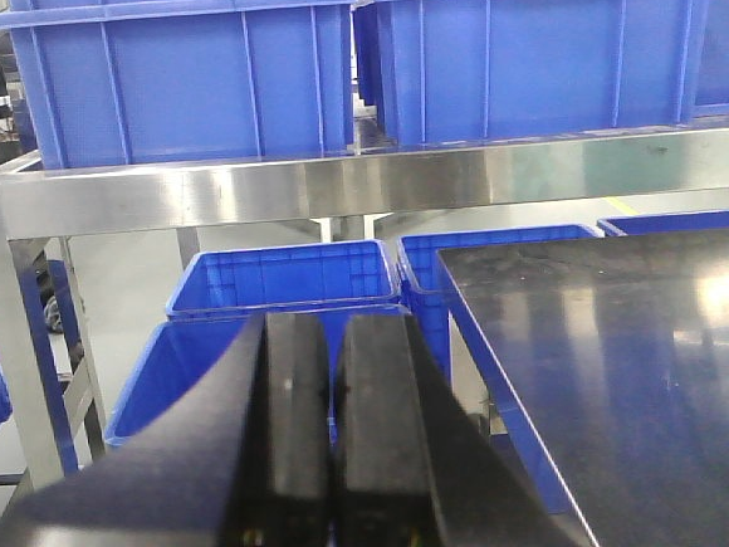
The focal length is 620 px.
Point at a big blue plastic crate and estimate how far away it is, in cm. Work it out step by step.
Pixel: (571, 50)
Edges: (380, 65), (703, 40)
Apparent span = √((703 − 380)² + (65 − 40)²) = 324 px
True span ≈ 32.8 cm
Distance = focal length × true span / apparent span = 620 × 32.8 / 324 = 62.8 cm
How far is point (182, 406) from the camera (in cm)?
8.7
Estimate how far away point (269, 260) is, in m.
1.47
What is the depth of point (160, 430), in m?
0.08
